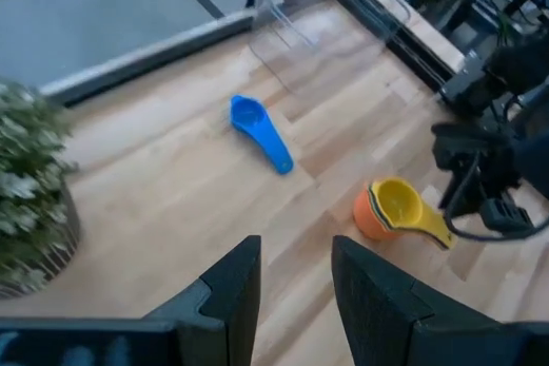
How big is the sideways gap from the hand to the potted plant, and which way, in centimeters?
left 17.5 centimetres
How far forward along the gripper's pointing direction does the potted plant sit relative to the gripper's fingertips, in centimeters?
9.5 centimetres
